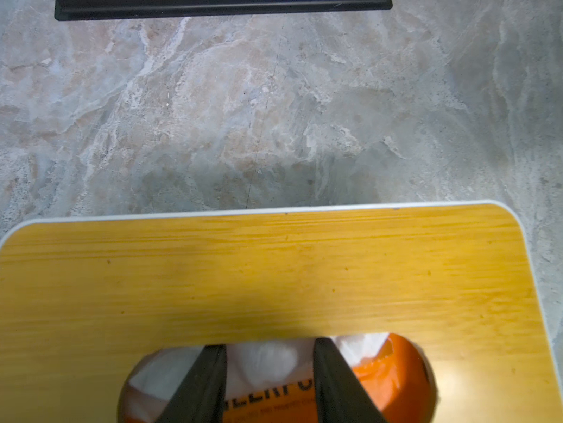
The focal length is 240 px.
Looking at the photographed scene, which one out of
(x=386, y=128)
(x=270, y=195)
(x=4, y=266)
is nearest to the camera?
(x=4, y=266)

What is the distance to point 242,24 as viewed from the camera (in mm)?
220

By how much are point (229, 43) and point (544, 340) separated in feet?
0.91

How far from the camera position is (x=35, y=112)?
187 millimetres

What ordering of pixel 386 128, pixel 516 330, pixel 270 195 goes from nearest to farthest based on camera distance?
pixel 516 330 < pixel 270 195 < pixel 386 128

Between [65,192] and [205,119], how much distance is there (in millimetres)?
122

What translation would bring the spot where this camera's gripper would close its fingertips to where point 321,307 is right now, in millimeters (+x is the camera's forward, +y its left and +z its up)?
(0, -20, 17)

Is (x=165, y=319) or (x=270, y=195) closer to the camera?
(x=165, y=319)

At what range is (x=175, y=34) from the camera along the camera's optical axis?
0.21 meters

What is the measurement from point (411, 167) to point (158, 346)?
8.44 inches

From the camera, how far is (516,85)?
0.23 meters

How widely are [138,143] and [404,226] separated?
0.656 feet

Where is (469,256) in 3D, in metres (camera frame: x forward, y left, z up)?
(0.109, -0.083, -0.019)

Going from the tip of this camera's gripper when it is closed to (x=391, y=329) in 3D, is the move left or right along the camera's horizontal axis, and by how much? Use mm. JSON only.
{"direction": "right", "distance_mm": 49}

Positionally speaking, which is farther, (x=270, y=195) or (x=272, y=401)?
(x=270, y=195)

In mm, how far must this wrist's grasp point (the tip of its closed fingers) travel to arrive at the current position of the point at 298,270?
32

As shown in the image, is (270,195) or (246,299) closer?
(246,299)

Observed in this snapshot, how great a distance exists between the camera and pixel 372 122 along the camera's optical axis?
21.3 cm

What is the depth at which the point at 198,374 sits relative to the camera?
7.2 centimetres

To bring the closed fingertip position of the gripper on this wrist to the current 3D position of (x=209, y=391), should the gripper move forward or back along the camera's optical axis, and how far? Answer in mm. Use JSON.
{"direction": "back", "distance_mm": 25}

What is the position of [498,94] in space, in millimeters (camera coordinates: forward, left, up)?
(230, -198, 100)

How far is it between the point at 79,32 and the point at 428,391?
343 millimetres

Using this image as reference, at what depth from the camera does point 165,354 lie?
87mm

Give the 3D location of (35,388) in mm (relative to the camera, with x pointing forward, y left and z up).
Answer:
(77, 86, -58)

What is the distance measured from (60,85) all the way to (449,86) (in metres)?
0.34

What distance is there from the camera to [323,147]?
0.669 feet

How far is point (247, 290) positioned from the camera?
0.09 m
